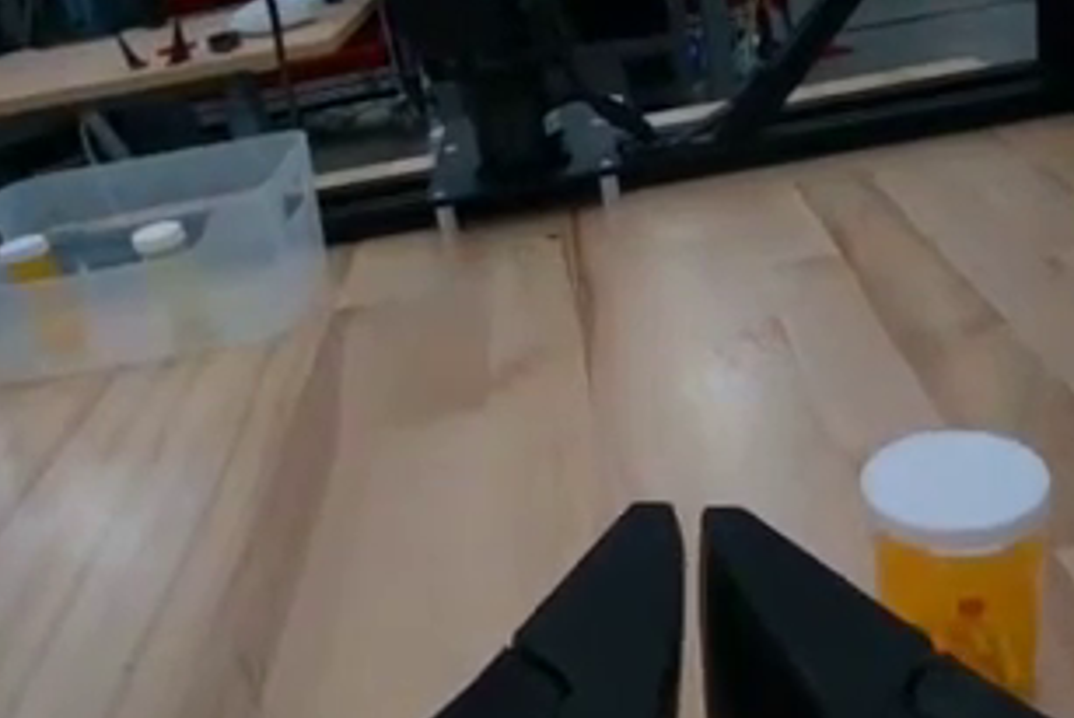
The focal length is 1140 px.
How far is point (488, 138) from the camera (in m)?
0.73
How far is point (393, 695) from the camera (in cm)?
34.2
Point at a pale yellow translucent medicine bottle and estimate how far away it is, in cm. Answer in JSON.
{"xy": [956, 485], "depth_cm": 28.3}
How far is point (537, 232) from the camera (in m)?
0.70
